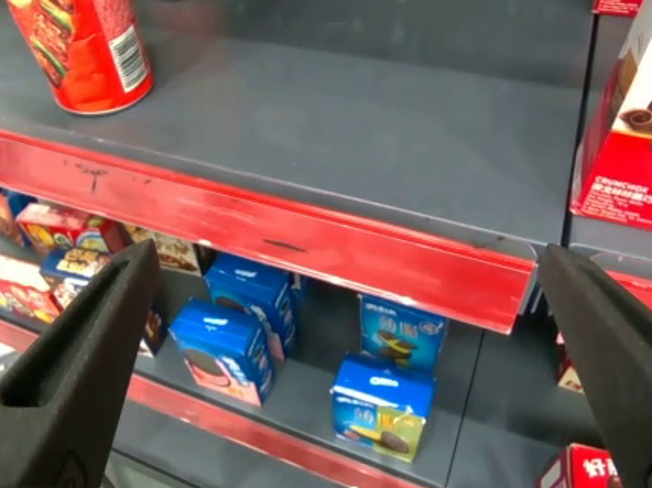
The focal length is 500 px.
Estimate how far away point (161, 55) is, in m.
0.378
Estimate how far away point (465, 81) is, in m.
0.323
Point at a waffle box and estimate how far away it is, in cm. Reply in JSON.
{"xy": [219, 335], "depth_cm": 55.8}
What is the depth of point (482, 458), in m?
0.572
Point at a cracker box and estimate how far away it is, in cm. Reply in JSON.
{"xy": [382, 394], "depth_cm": 49.4}
